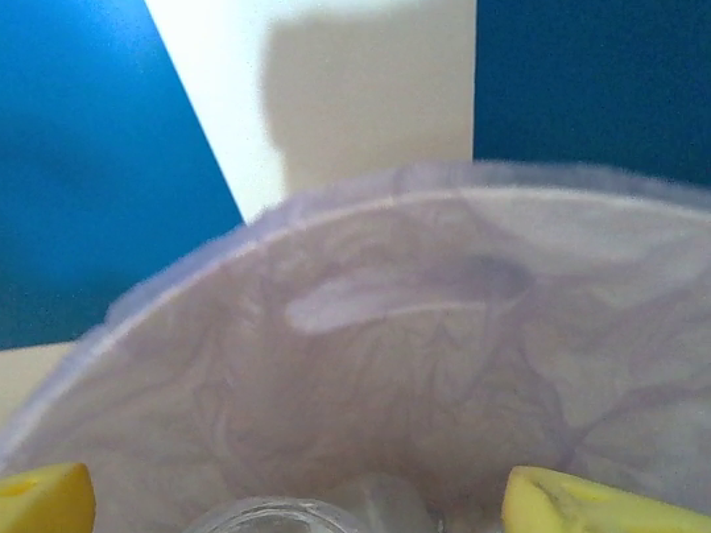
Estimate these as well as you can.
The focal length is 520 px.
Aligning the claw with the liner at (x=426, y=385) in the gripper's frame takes 5.9 cm right and 6.6 cm down.
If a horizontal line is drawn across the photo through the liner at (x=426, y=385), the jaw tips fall below it.
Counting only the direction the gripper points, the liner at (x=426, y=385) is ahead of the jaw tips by 12.5 cm.
